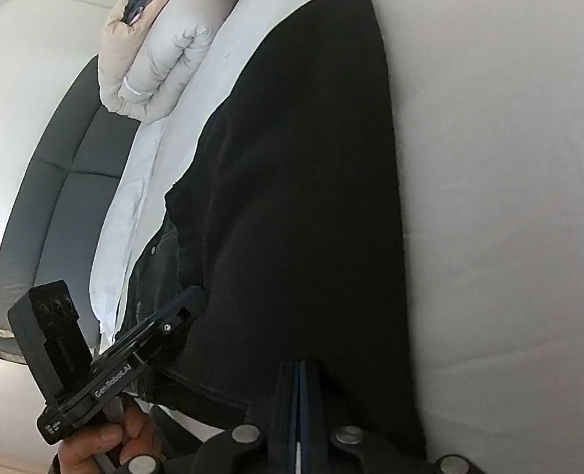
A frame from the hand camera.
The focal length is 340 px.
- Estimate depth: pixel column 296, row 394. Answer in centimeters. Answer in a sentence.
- The estimated depth of pixel column 296, row 394 from the camera is 9.9 cm.
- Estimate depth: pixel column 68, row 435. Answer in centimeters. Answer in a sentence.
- The estimated depth of pixel column 68, row 435 from the camera is 18.3 cm.
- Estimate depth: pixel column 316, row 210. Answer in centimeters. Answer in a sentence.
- The estimated depth of pixel column 316, row 210 from the camera is 13.9 cm.
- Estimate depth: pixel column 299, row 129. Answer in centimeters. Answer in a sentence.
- The estimated depth of pixel column 299, row 129 from the camera is 15.9 cm.
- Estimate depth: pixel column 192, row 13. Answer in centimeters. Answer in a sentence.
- The estimated depth of pixel column 192, row 13 from the camera is 95.5 cm.
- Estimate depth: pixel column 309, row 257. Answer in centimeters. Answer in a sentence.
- The estimated depth of pixel column 309, row 257 from the camera is 13.7 cm.
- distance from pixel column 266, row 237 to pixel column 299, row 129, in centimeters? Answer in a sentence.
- From pixel column 266, row 237 to pixel column 299, row 129 it is 5.5 cm.
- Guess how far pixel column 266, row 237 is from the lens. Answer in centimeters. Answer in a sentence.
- The picture puts pixel column 266, row 237 at a depth of 16.2 cm.
